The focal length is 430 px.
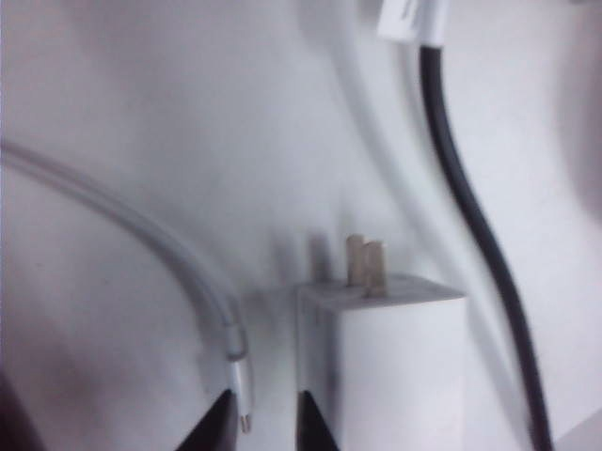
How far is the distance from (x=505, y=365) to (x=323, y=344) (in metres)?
0.091

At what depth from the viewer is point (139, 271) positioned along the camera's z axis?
0.393 feet

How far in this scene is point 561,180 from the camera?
0.166m

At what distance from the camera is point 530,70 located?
0.511 ft

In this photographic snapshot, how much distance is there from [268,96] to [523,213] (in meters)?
0.105

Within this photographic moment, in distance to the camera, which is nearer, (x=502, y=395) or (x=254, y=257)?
(x=254, y=257)

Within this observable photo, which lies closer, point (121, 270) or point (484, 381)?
point (121, 270)

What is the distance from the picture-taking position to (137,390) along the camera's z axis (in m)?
0.123

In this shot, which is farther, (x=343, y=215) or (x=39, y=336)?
(x=343, y=215)

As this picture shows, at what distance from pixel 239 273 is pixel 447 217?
7.6 cm

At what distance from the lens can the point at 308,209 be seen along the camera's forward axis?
0.134 metres

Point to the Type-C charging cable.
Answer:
[142, 226]

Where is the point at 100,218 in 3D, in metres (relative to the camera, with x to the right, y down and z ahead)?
(-0.056, -0.002, 0.115)

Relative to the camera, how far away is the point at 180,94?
0.388 feet

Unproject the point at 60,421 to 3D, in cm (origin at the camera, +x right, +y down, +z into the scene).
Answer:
(-6.8, 5.3, 11.7)

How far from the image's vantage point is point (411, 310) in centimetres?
11.2

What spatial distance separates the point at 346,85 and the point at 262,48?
2.8 centimetres

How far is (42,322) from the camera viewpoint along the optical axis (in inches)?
4.45
